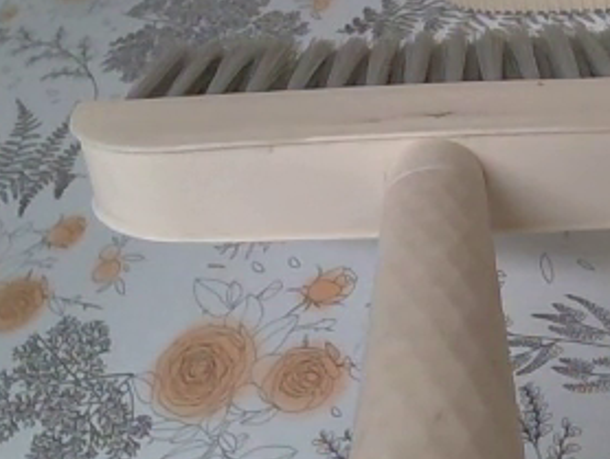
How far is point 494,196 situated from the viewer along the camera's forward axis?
17.0 cm

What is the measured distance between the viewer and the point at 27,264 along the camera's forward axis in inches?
15.70

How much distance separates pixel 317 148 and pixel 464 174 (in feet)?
0.10

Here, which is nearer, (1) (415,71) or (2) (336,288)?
(1) (415,71)

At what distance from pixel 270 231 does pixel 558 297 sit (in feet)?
0.47

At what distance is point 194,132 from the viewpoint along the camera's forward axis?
7.06 inches

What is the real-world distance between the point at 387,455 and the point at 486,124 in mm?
90

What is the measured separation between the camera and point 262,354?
0.32 m

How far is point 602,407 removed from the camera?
255 millimetres

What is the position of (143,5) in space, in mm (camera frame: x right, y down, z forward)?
(-91, -129, 515)

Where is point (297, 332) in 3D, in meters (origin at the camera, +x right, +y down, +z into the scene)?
(-0.002, 0.038, 0.319)

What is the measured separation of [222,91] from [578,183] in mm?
87

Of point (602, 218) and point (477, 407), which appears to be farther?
point (602, 218)

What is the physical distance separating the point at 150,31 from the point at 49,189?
0.381 feet

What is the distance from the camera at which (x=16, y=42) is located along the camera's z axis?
536 millimetres

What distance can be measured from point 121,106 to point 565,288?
0.17 metres

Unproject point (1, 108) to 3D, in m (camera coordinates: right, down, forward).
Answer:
(-0.162, -0.065, 0.492)

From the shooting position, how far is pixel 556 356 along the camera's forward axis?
27.3 centimetres

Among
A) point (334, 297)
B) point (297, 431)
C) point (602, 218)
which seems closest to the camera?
point (602, 218)

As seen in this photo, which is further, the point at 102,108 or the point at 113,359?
the point at 113,359

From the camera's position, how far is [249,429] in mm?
299

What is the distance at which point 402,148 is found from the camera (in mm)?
168

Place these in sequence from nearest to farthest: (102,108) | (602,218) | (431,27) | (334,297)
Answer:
(602,218) < (102,108) < (334,297) < (431,27)
